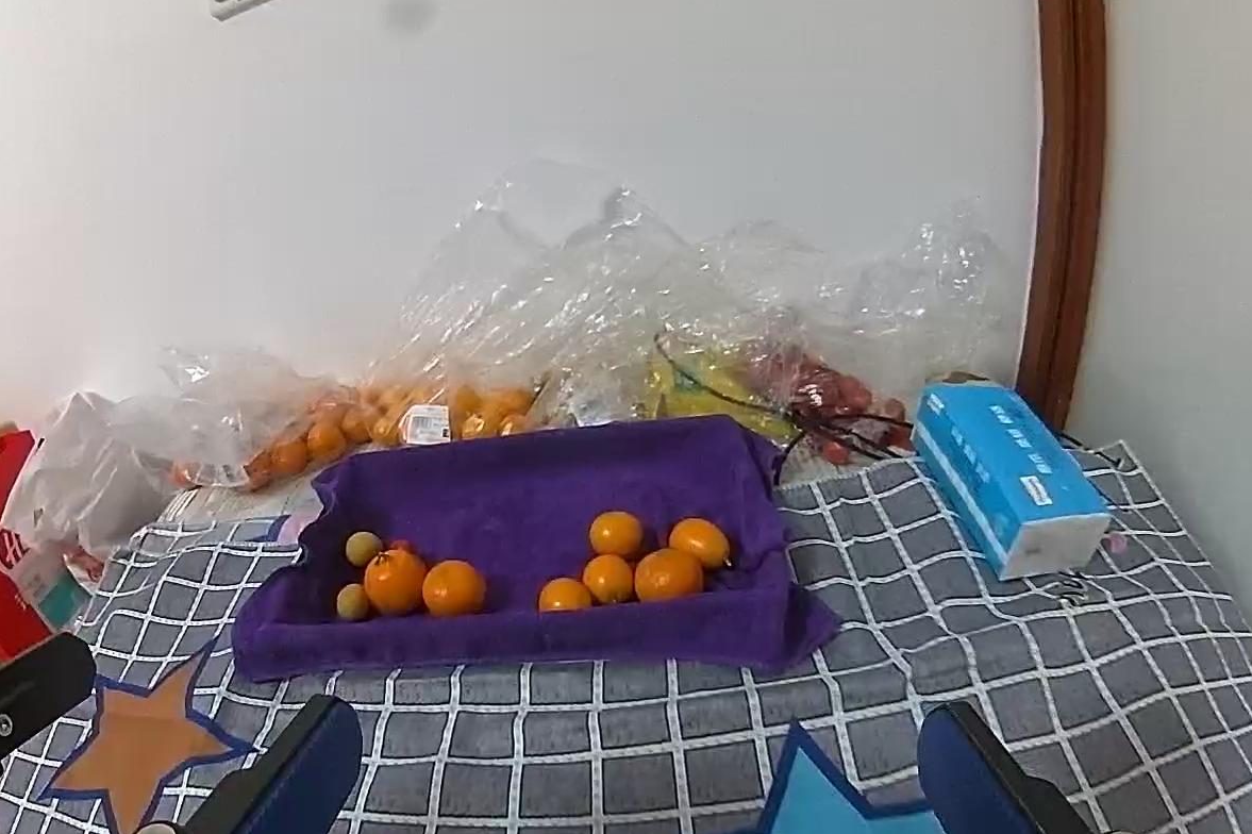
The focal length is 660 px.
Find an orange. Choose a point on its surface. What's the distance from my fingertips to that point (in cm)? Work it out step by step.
Where the fingertips would meet: at (645, 695), depth ≈ 12.9 cm
Orange: at (666, 571), depth ≈ 39.1 cm
Ahead = object depth - fingertip depth = 39.1 - 12.9 = 26.2 cm
Right of the fingertips ≈ 1.5 cm
Down from the fingertips ≈ -0.3 cm
Straight-line distance = sqrt(ahead^2 + right^2 + down^2) = sqrt(26.2^2 + 1.5^2 + (-0.3)^2) = 26.2 cm
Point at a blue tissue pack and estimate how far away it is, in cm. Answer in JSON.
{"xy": [1014, 485], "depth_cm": 37.6}
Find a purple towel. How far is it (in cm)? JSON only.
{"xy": [512, 509], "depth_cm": 50.6}
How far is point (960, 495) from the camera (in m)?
0.43
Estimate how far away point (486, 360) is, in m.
0.58
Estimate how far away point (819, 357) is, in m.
0.54
